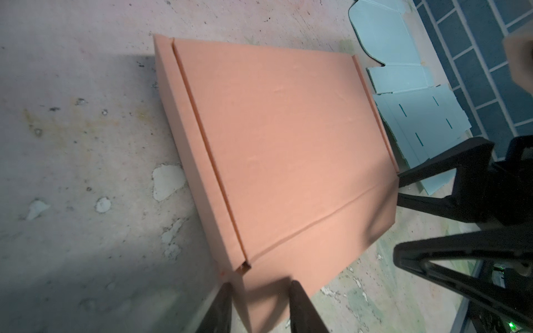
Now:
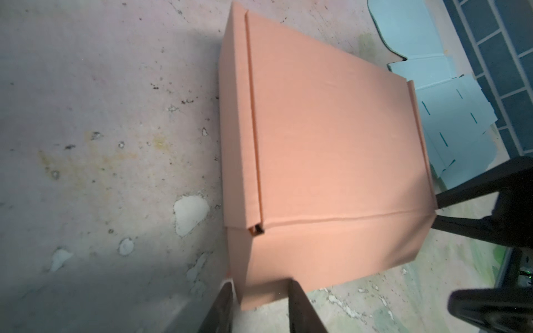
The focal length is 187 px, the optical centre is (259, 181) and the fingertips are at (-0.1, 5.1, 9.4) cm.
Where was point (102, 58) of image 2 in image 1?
[91, 35]
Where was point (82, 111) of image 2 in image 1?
[69, 79]
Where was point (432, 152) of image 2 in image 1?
[408, 149]
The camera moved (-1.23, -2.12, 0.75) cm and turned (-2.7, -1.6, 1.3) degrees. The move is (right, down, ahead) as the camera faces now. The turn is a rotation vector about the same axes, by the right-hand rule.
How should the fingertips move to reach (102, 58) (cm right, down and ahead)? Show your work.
Same point in image 1: (91, 35)
Lens distortion: small
With the camera's turn undone = (91, 35) rotated by (2.7, 1.6, -1.3) degrees = (91, 28)
Parallax in y = 28 - 58 = -30 px
Pixels from centre = 28 - 181 = -153 px
Depth = (focal length * move down - pixels from centre * move ahead) / parallax = (187 * (-2.12) - (-153) * 0.75) / (-30) = (-396.44 - (-114.75)) / (-30) = -281.69 / (-30) = 9.4 cm
Right of the camera ≈ -7.8 cm
Down from the camera ≈ -5.8 cm
From the fingertips = (right, down, depth) - fingertips = (-7.8, -5.8, 9.4) - (-0.1, 5.1, 9.4) = (-7.7, -10.9, 0.0) cm
If I closed now, would that point be between the fingertips? no
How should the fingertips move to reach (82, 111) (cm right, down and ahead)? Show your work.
Same point in image 1: (69, 79)
Lens distortion: small
With the camera's turn undone = (69, 79) rotated by (2.7, 1.6, -1.3) degrees = (72, 75)
Parallax in y = 75 - 111 = -36 px
Pixels from centre = 75 - 181 = -106 px
Depth = (focal length * move down - pixels from centre * move ahead) / parallax = (187 * (-2.12) - (-106) * 0.75) / (-36) = (-396.44 - (-79.5)) / (-36) = -316.94 / (-36) = 8.8 cm
Right of the camera ≈ -8.3 cm
Down from the camera ≈ -3.1 cm
From the fingertips = (right, down, depth) - fingertips = (-8.3, -3.1, 8.8) - (-0.1, 5.1, 9.4) = (-8.2, -8.2, -0.6) cm
If I closed now, would that point be between the fingertips? no
